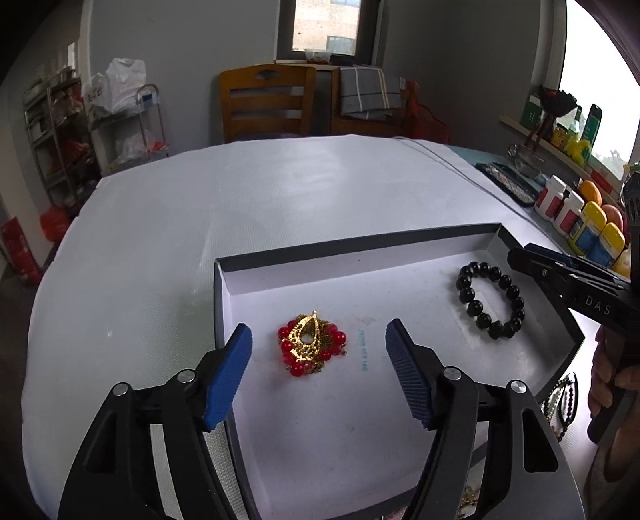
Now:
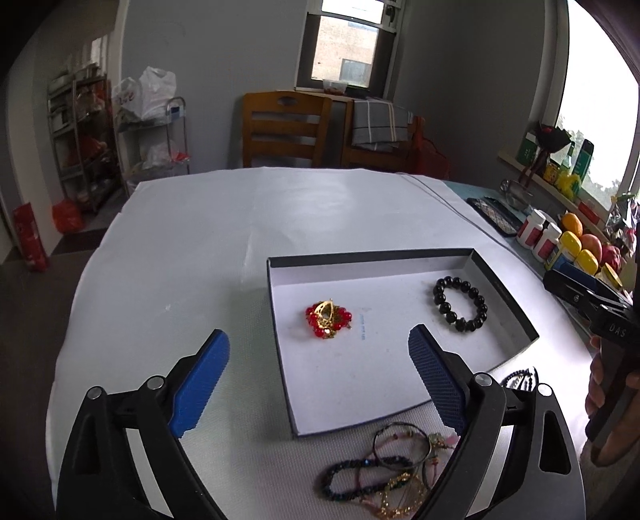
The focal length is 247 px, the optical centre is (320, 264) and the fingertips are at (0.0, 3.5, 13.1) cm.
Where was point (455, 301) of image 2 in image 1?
[485, 296]
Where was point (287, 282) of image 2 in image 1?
[253, 289]
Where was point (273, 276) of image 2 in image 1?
[228, 283]
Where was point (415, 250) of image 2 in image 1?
[426, 230]
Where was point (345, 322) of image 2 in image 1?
[336, 348]
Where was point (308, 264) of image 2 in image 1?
[279, 261]
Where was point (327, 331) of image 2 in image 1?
[308, 363]
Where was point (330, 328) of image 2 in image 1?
[314, 358]
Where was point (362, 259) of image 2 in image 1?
[355, 247]
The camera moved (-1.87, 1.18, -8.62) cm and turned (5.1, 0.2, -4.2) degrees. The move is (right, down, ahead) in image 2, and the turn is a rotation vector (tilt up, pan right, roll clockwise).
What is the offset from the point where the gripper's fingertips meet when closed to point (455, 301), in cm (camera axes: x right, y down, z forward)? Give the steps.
In image 1: (485, 296)
Lens distortion: noticeable, but triangulation still works here
With the camera's turn undone = (485, 296) rotated by (-5.1, -0.2, 4.2) degrees = (483, 331)
Disparity in y = 331 - 301 = 30 px
Pixels from centre = 331 - 264 = 67 px
Depth = (focal length * move down - pixels from centre * move ahead) / disparity = (247 * 1.18 - 67 * (-8.62)) / 30 = (291.46 - (-577.54)) / 30 = 869 / 30 = 29.0 cm
Right of the camera ≈ 18.0 cm
Down from the camera ≈ 4.9 cm
From the fingertips = (right, down, depth) - fingertips = (18.0, 4.9, 29.0) - (0.0, 3.5, 13.1) = (18.0, 1.4, 15.9) cm
Between the fingers? no
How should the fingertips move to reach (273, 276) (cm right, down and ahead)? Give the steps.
In image 1: (228, 283)
Lens distortion: small
With the camera's turn undone = (228, 283) rotated by (-5.1, -0.2, 4.2) degrees = (224, 298)
Disparity in x = 224 - 273 = -49 px
Pixels from centre = 224 - 320 = -96 px
Depth = (focal length * move right - pixels from centre * move ahead) / disparity = (247 * (-1.87) - (-96) * (-8.62)) / (-49) = (-461.89 - 827.52) / (-49) = -1289.41 / (-49) = 26.3 cm
Right of the camera = (x - centre x) * depth / focal length = (273 - 320) * 26.3 / 247 = -5.0 cm
Down from the camera = (y - centre y) * depth / focal length = (276 - 264) * 26.3 / 247 = 1.3 cm
From the fingertips = (right, down, depth) - fingertips = (-5.0, 1.3, 26.3) - (0.0, 3.5, 13.1) = (-5.0, -2.2, 13.2) cm
Between the fingers? no
